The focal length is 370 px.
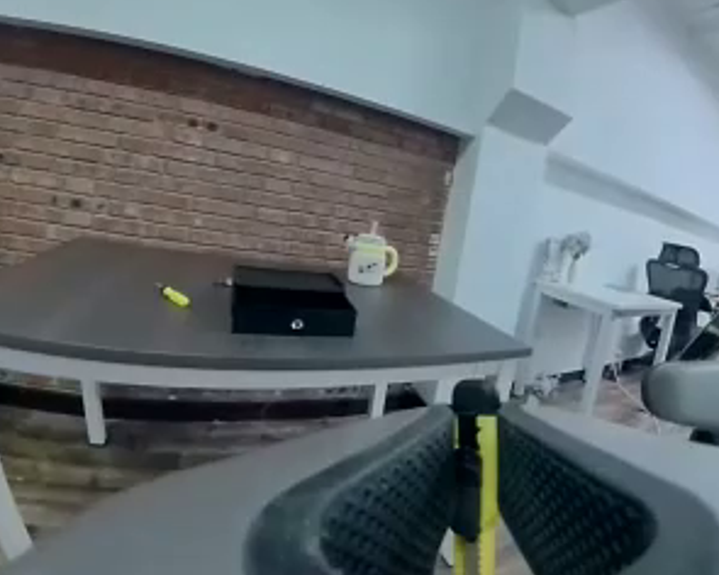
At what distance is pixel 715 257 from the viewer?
2716 millimetres

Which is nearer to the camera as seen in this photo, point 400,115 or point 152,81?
point 152,81

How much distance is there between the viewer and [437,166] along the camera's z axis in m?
1.589

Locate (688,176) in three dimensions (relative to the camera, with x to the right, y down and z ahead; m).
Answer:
(2.617, -0.848, 2.094)

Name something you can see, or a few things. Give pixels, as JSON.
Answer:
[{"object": "utility knife", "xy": [471, 573]}]

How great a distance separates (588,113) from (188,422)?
250.5 centimetres

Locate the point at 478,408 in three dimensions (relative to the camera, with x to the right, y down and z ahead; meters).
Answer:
(0.034, 0.038, 0.106)

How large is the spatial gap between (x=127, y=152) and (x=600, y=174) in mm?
2333

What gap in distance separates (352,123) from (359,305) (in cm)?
83.9

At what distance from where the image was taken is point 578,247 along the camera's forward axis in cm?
183.2

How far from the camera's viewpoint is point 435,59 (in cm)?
131.9

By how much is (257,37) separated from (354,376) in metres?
1.162

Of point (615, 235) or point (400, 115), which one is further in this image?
point (615, 235)

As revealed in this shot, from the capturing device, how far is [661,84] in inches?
69.73

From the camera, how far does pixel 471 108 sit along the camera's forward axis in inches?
56.01

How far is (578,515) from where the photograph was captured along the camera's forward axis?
62 mm

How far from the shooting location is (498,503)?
3.96 inches

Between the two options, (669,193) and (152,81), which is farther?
(669,193)
